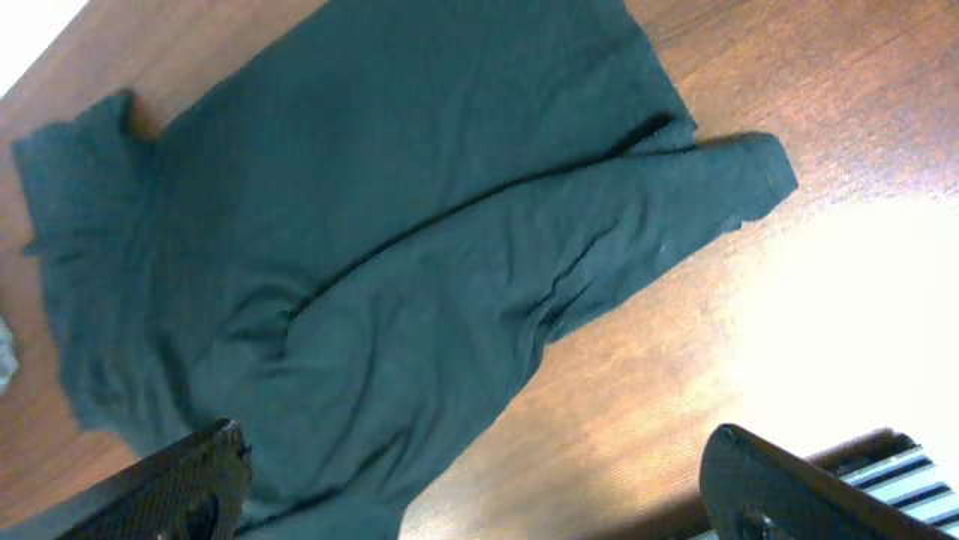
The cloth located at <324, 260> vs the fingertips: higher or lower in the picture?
In the picture, the cloth located at <324, 260> appears higher than the fingertips.
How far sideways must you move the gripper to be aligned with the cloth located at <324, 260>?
About 5.8 inches to the left.
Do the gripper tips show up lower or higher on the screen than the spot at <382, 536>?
In the photo, the gripper tips appear higher than the spot at <382, 536>.
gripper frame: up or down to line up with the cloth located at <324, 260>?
Move the gripper down.
